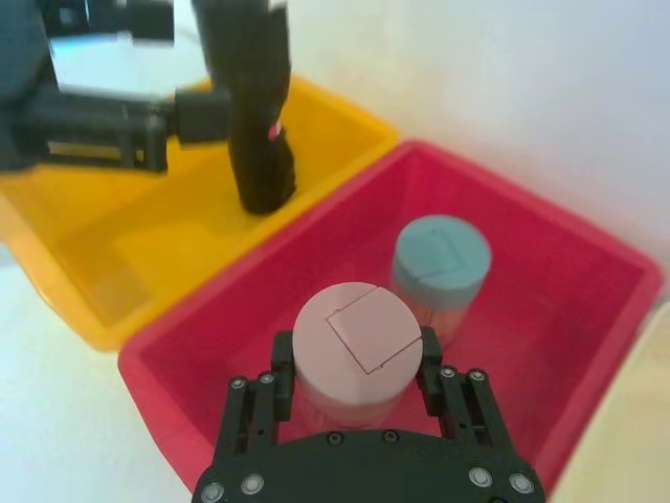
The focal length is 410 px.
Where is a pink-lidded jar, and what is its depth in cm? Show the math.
Location: (357, 335)
Endpoints: (295, 359), (421, 351)
Size in the image = √((421 - 295)² + (359 - 351)²) = 126 px
Physical size ≈ 4.5 cm
Distance = focal length × physical size / size in the image = 410 × 4.5 / 126 = 14.6 cm
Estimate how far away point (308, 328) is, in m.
0.151
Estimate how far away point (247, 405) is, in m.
0.134
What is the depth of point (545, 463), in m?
0.167
